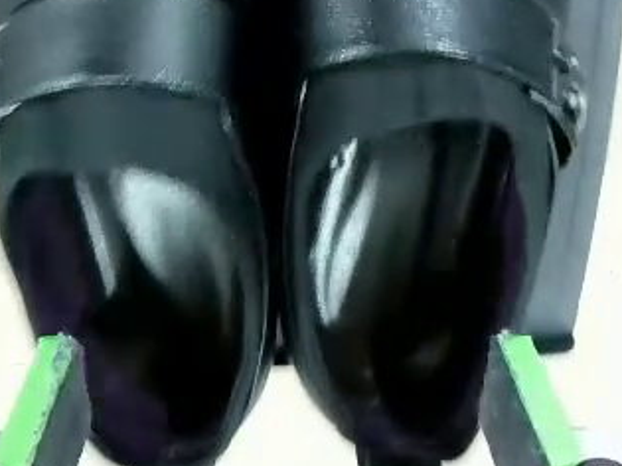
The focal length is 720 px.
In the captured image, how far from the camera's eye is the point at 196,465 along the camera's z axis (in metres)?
0.18

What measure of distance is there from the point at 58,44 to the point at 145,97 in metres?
0.02

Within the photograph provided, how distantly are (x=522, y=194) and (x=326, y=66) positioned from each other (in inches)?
2.09

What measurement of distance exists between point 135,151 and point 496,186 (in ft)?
0.26

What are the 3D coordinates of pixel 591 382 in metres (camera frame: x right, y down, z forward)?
(0.149, 0.081, 0.358)

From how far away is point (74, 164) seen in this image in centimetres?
14.5

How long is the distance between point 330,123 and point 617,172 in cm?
23.2

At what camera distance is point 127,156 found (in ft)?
0.48

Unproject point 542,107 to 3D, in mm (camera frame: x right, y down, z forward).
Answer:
(53, -28, 156)

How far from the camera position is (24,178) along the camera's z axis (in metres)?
0.15

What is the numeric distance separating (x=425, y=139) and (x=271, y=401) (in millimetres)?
234

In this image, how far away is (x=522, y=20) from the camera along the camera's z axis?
0.502 ft

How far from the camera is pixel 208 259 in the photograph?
0.513 feet

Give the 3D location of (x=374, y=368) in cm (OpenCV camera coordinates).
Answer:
(1.5, 3.2, 16.9)

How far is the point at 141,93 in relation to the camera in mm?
147

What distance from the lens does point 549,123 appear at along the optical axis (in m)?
0.16

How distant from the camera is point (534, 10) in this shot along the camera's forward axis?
0.508 feet

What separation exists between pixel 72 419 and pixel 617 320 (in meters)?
0.30
